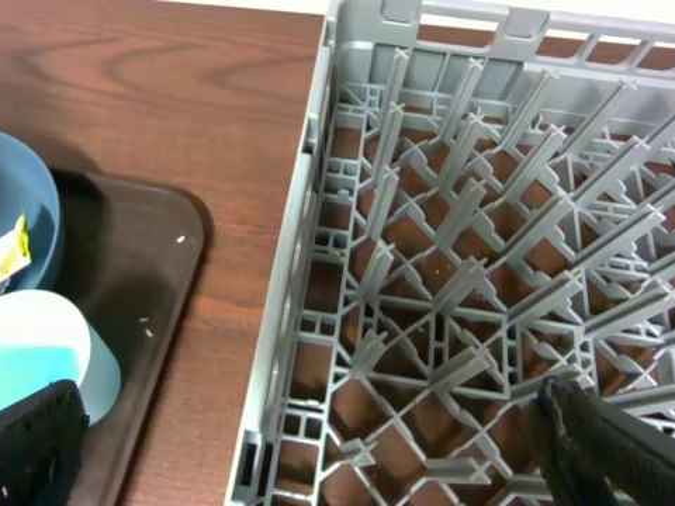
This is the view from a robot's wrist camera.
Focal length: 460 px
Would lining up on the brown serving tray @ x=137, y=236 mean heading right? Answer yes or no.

no

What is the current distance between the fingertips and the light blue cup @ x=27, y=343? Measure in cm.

23.6 centimetres

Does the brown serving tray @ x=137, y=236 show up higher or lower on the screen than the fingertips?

higher

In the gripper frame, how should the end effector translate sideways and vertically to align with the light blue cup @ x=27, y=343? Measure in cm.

16.1 centimetres to the left, 9.0 centimetres down

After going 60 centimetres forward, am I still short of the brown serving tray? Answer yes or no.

no

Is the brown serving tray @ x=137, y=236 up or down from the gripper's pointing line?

down

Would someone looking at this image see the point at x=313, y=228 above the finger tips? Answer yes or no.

yes

